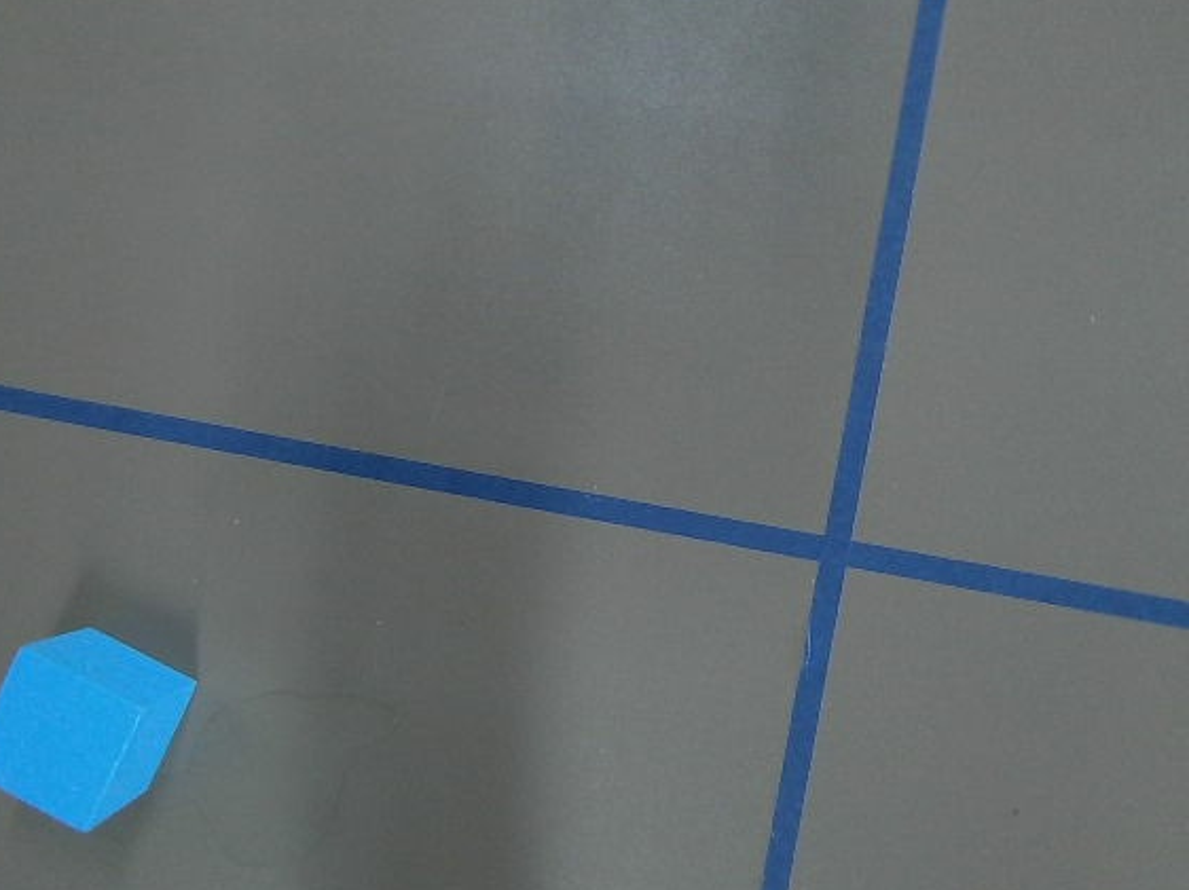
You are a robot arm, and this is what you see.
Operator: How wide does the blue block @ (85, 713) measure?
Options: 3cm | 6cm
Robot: 6cm
